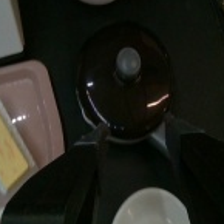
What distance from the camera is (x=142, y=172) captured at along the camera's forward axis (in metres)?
0.310

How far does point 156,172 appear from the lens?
0.312 m

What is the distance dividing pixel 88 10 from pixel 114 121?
0.523 ft

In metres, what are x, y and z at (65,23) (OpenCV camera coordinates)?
(-0.068, -0.098, 0.361)

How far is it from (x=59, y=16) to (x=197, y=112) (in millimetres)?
229

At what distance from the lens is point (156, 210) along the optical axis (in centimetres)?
28.4

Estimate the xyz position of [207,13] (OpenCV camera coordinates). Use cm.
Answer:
(16.3, -12.6, 39.3)

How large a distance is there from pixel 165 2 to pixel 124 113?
0.622 ft

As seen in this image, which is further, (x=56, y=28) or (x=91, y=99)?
(x=56, y=28)

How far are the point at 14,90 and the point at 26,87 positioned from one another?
0.60 inches

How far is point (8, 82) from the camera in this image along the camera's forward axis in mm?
323

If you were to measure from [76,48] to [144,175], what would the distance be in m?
0.164

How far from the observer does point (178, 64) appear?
1.177 feet

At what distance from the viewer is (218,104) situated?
346 mm

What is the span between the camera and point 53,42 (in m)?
0.351

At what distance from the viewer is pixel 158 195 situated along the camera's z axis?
0.928ft

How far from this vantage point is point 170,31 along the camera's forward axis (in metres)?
0.374

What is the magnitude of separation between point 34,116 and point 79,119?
56 millimetres

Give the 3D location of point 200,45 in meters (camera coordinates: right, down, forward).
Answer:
(0.140, -0.079, 0.372)
